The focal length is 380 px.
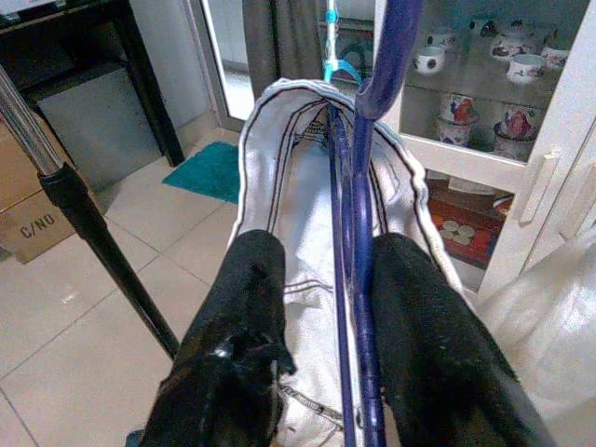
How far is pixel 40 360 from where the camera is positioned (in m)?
0.955

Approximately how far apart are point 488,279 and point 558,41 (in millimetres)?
445

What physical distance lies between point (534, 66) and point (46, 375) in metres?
1.228

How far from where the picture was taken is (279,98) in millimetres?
163

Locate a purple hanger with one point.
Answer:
[361, 224]

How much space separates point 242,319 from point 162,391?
1.7 cm

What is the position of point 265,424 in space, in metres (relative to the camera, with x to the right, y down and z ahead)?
(-0.006, 0.035, 0.064)

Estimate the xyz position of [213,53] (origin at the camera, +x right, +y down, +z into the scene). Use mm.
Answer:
(-341, -661, 1482)

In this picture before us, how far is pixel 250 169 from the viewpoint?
184 mm

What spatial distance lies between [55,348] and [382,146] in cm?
113.7

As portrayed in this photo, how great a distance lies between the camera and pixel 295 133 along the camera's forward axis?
18.2cm

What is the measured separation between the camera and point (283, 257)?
0.308 ft

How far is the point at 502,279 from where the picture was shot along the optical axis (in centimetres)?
74.7

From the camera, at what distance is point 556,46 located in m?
0.579

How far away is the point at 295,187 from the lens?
0.199 metres

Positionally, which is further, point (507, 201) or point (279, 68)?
point (279, 68)

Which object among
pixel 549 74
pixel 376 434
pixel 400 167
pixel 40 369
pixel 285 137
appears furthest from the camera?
pixel 40 369

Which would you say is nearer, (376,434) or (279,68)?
(376,434)
